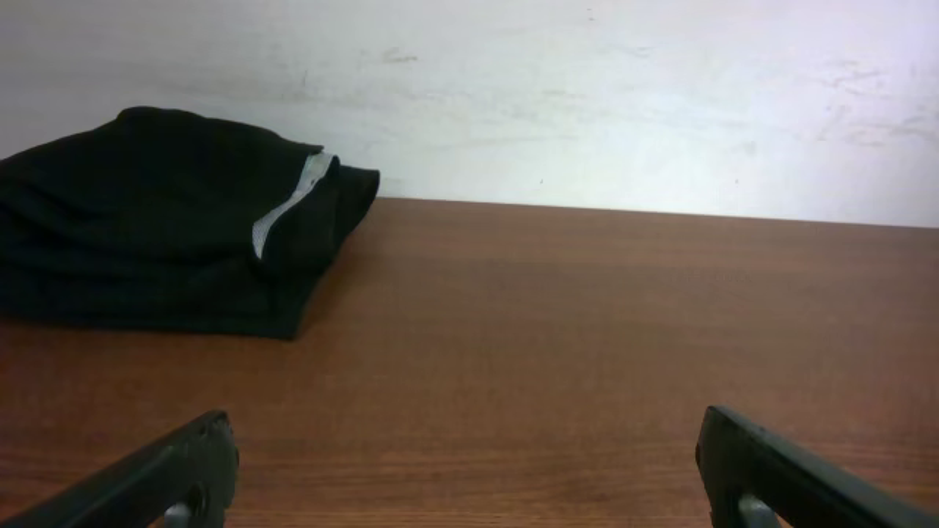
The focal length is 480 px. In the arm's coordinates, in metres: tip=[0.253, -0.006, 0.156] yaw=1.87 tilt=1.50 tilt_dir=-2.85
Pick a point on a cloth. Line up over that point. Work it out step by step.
Cloth: pixel (181, 217)
Where the gripper would land: below the picture
Gap right in the picture ≈ -0.206 m
Gap up in the picture ≈ 0.251 m
Picture right, in the arm's axes = (cos(yaw), sin(yaw)) = (cos(1.87), sin(1.87)) = (-0.295, 0.956)
Picture up, in the arm's axes = (-sin(yaw), cos(yaw)) = (-0.956, -0.295)
Move = gap right × picture right + gap up × picture up = -0.206 × (-0.295, 0.956) + 0.251 × (-0.956, -0.295) = (-0.179, -0.271) m
New position = tip + move = (0.253, -0.006) + (-0.179, -0.271) = (0.074, -0.277) m
Length of the move = √((-0.179)² + (-0.271)²) = 0.325 m
Already lined up (within 0.02 m)? 0.325 ≥ 0.02, so no
